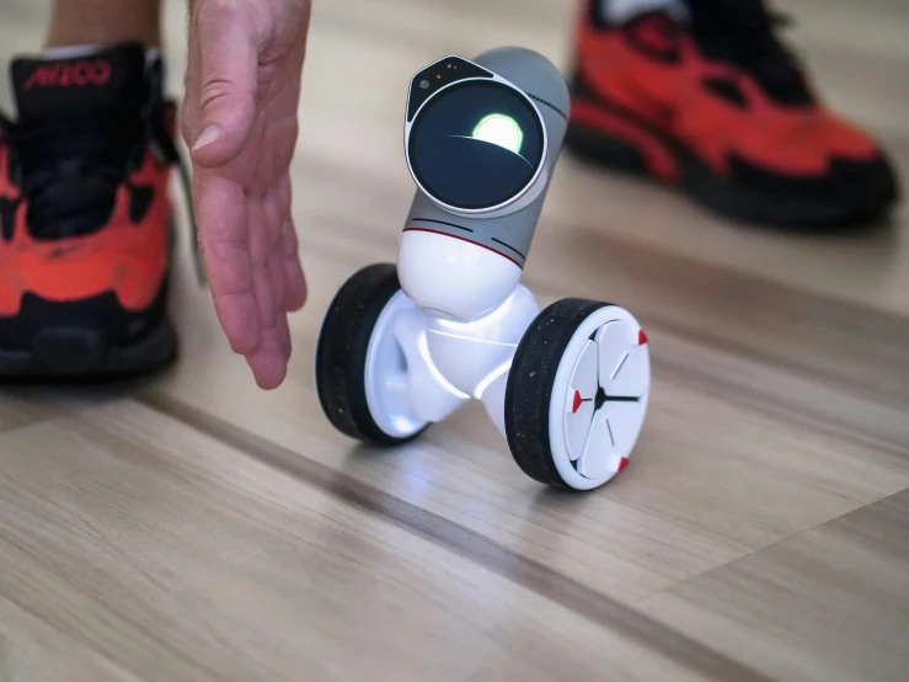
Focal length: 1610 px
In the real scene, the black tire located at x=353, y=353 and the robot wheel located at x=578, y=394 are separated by 0.122 metres, point to point.
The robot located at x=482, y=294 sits 0.807 metres from the camera.
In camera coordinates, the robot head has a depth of 0.793 metres.
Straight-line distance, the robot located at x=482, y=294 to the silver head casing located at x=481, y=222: 0.036 metres.
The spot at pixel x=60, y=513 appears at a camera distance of 0.821 metres.
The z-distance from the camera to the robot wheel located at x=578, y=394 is 0.810 metres.
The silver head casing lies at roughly 0.802 metres from the camera.
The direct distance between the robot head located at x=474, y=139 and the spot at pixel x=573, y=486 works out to 0.188 metres.
